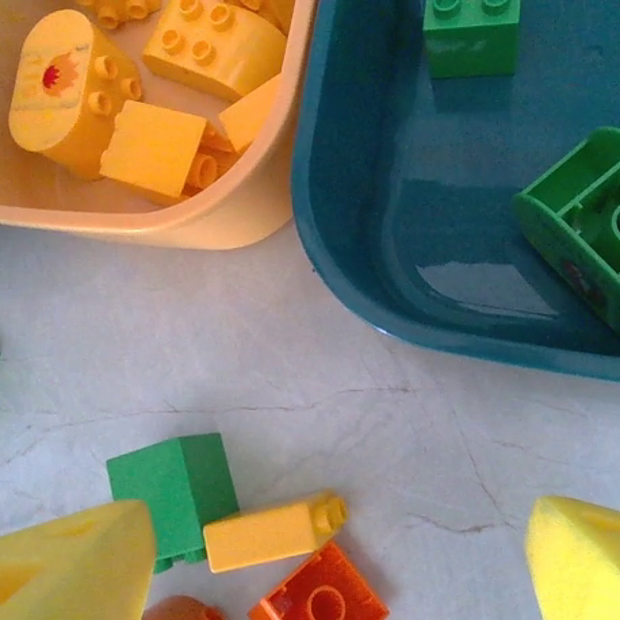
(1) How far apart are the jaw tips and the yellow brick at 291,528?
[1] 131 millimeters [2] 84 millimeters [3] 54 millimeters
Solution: [2]
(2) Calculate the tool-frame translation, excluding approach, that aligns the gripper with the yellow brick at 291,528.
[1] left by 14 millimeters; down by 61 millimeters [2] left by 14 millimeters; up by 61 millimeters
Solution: [1]
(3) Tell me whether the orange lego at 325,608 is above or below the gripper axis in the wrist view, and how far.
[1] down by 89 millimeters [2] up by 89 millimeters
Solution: [1]
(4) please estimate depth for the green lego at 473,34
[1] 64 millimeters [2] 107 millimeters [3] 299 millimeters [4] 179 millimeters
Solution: [4]
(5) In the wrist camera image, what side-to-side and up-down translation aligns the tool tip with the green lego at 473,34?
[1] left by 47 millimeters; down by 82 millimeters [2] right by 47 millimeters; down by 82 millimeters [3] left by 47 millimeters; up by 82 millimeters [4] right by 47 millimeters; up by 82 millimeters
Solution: [4]
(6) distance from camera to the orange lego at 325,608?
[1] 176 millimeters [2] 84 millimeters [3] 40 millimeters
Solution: [1]
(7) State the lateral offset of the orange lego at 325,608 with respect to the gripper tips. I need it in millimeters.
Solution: Left by 3 millimeters
